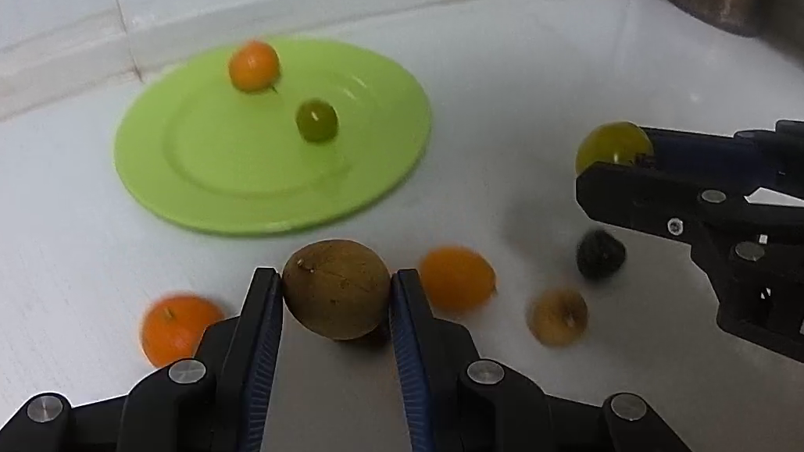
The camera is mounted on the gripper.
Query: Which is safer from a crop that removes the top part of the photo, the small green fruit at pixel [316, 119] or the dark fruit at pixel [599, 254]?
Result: the dark fruit
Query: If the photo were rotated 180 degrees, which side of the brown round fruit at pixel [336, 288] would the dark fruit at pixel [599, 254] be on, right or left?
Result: left
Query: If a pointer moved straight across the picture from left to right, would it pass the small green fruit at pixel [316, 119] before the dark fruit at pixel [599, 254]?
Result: yes
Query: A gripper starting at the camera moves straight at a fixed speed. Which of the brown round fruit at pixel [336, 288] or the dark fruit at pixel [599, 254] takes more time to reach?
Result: the dark fruit
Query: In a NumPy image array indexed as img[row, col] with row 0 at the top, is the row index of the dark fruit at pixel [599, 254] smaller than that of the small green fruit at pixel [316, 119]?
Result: no
